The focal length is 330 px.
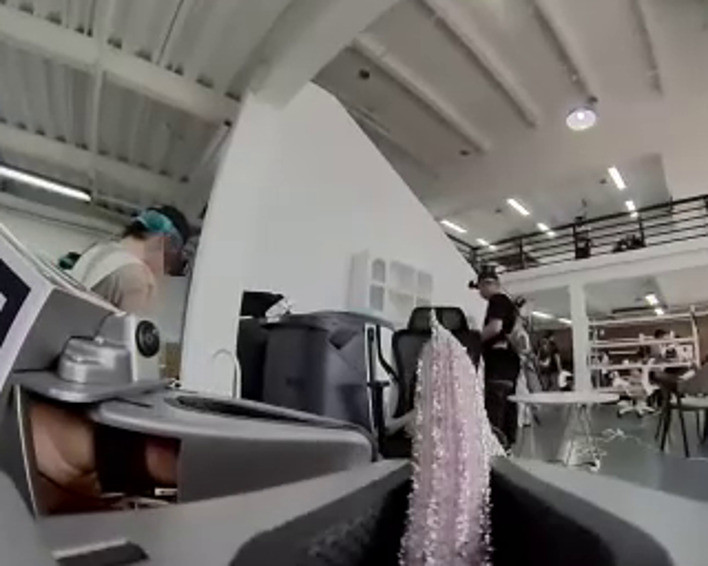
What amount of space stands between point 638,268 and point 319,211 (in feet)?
16.937

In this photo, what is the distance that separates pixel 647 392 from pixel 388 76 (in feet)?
22.154

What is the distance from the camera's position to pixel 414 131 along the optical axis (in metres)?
6.838

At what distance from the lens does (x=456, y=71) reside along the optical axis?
17.083 ft

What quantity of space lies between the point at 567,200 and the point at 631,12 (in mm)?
3873

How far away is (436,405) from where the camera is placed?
9.5 cm

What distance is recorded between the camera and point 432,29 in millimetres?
4499

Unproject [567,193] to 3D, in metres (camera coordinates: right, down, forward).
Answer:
(4.374, -1.957, 5.872)

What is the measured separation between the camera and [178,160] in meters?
3.341

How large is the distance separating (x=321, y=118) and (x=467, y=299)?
3003 mm

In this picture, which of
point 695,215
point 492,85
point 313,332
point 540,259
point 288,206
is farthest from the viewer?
point 540,259

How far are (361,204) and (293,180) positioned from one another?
827 millimetres

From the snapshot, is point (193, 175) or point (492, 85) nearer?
point (193, 175)

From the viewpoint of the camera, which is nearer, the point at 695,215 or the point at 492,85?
the point at 695,215

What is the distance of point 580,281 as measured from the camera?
197.95 inches

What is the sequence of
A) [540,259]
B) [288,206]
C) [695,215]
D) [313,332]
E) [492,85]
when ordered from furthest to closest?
[540,259], [492,85], [695,215], [288,206], [313,332]

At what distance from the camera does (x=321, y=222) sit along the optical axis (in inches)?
129.33

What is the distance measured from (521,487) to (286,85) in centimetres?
224.0

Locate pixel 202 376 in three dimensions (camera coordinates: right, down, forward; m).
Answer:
(-0.784, 0.464, 1.706)

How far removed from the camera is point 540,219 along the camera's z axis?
6.570 meters

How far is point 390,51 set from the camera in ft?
16.653

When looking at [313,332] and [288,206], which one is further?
[288,206]

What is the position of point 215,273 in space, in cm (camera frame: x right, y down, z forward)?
(-73.7, -5.2, 182.3)
